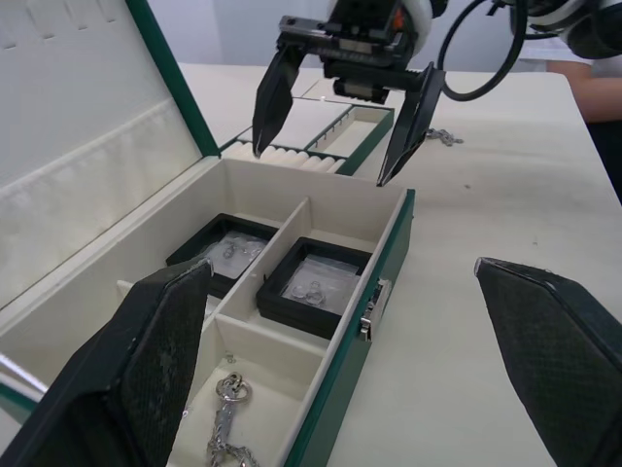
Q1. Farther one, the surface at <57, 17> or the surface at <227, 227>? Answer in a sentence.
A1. Looking at the surface at <57, 17> and the surface at <227, 227>, the one further back is the surface at <227, 227>.

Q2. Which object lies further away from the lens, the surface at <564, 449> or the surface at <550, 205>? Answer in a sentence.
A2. Between the surface at <564, 449> and the surface at <550, 205>, the one lying at greater depth is the surface at <550, 205>.

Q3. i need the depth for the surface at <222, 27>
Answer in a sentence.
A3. Relative to the camera, the surface at <222, 27> sits at a depth of 93.2 centimeters.

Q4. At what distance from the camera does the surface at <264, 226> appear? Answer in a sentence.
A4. The camera is separated from the surface at <264, 226> by 31.0 centimeters.

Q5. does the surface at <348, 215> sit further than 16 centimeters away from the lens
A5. Yes.

